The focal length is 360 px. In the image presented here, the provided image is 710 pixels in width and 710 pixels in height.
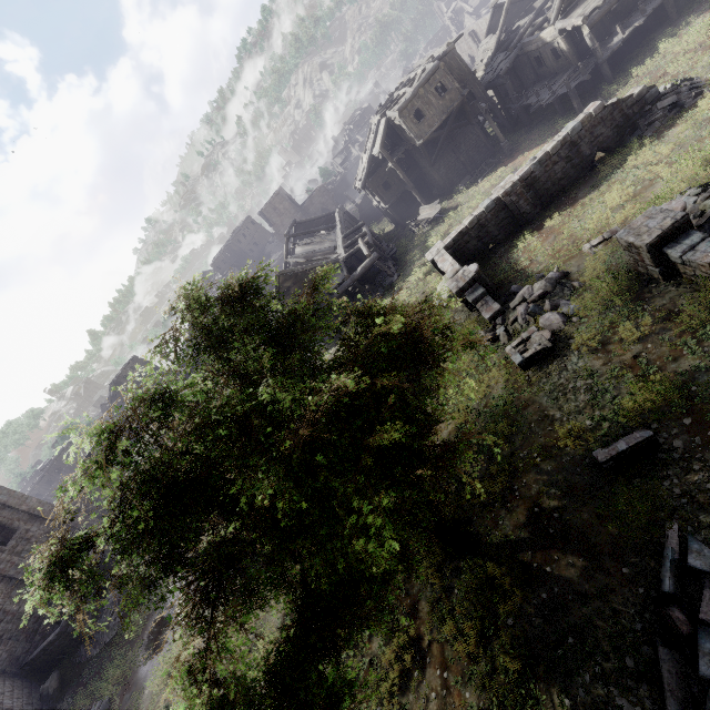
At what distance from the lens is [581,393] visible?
10.7m

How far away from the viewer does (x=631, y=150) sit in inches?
669

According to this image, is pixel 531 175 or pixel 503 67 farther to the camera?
pixel 503 67

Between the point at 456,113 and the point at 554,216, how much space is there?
16939 millimetres

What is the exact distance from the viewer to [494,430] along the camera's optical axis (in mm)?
11992

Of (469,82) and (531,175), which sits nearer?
(531,175)

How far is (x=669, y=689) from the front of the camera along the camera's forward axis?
582cm

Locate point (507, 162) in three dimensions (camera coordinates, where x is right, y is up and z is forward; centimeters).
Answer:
(1231, 1554, 2866)

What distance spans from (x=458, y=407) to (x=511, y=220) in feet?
40.6

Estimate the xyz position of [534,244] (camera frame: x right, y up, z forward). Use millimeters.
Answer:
(9132, 5626, 18094)

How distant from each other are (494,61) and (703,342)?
3436 centimetres

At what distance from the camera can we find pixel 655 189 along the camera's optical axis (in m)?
14.5

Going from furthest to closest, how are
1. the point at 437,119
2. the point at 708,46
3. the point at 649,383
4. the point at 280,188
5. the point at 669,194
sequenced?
the point at 280,188 > the point at 437,119 > the point at 708,46 > the point at 669,194 > the point at 649,383

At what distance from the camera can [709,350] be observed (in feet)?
30.0

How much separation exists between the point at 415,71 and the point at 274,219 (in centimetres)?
3297

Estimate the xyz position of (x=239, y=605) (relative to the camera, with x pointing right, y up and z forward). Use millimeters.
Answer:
(-1708, -3686, 5230)

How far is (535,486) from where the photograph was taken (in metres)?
9.78

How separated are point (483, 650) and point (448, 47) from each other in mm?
37932

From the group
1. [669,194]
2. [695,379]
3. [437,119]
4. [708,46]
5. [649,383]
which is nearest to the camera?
[695,379]

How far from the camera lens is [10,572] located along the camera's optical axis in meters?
25.1

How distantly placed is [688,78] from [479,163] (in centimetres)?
1631

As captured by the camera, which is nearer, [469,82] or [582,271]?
[582,271]

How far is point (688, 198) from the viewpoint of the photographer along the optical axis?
39.9ft
